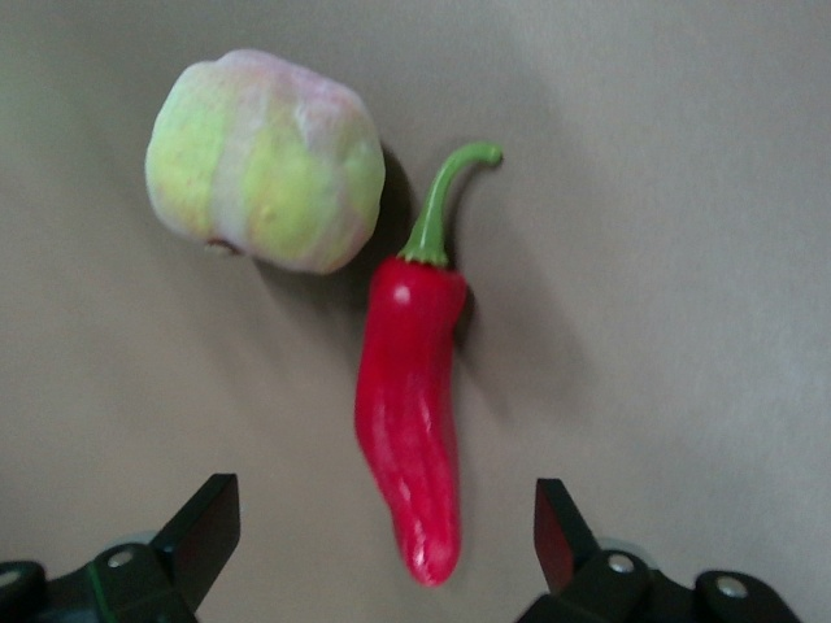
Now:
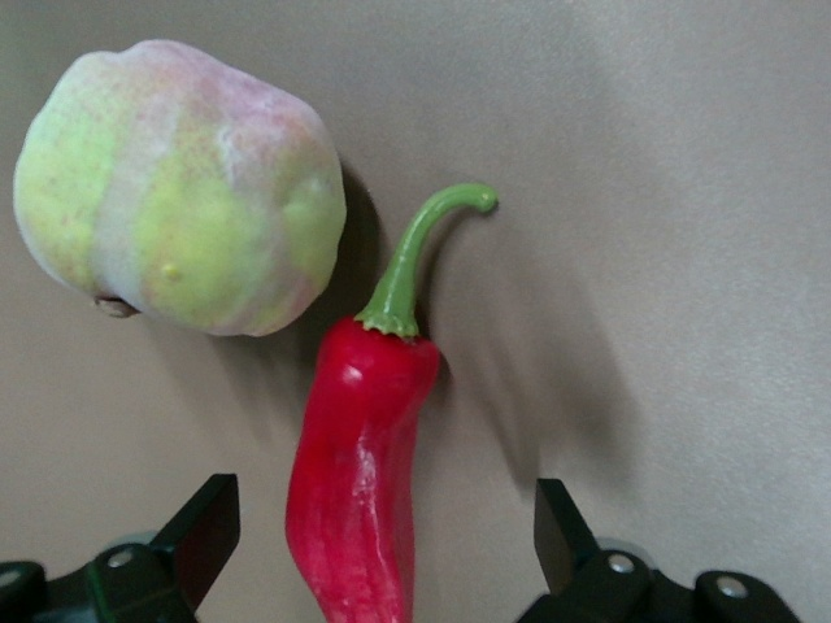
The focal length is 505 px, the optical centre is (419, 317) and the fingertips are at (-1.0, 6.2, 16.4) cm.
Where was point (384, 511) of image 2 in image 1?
[432, 407]
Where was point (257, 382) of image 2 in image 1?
[315, 328]
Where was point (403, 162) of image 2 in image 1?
[425, 134]
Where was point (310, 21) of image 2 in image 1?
[344, 29]
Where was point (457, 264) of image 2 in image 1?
[474, 209]
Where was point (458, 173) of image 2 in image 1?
[470, 136]
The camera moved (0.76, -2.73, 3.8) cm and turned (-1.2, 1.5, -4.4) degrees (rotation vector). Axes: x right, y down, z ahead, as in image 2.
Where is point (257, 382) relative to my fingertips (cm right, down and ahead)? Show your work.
Match in image 1: (315, 328)
Lens distortion: small
Corrected for the turn = (315, 328) rotated by (1.2, -1.5, 4.4) degrees = (301, 309)
Disparity in y = 309 - 382 = -73 px
Pixels from centre = 309 - 317 = -8 px
Depth = (focal length * move down - pixels from centre * move ahead) / disparity = (505 * (-2.73) - (-8) * 3.8) / (-73) = (-1378.65 - (-30.4)) / (-73) = -1348.25 / (-73) = 18.5 cm
Right of the camera = (x - centre x) * depth / focal length = (257 - 419) * 18.5 / 505 = -5.9 cm
Down from the camera = (y - centre y) * depth / focal length = (382 - 317) * 18.5 / 505 = 2.4 cm
Offset = (right, down, depth) - fingertips = (-5.9, 2.4, 18.5) - (-1.0, 6.2, 16.4) = (-4.9, -3.8, 2.1) cm
Between the fingers? no
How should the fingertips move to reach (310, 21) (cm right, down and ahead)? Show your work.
Match in image 1: (344, 29)
Lens distortion: small
Corrected for the turn = (344, 29) rotated by (1.2, -1.5, 4.4) degrees = (353, 8)
Disparity in x = 353 - 310 = 43 px
Pixels from centre = 353 - 419 = -66 px
Depth = (focal length * move right - pixels from centre * move ahead) / disparity = (505 * 0.76 - (-66) * 3.8) / 43 = (383.8 - (-250.8)) / 43 = 634.6 / 43 = 14.8 cm
Right of the camera = (x - centre x) * depth / focal length = (310 - 419) * 14.8 / 505 = -3.2 cm
Down from the camera = (y - centre y) * depth / focal length = (21 - 317) * 14.8 / 505 = -8.7 cm
Offset = (right, down, depth) - fingertips = (-3.2, -8.7, 14.8) - (-1.0, 6.2, 16.4) = (-2.2, -14.9, -1.6) cm
Between the fingers? no
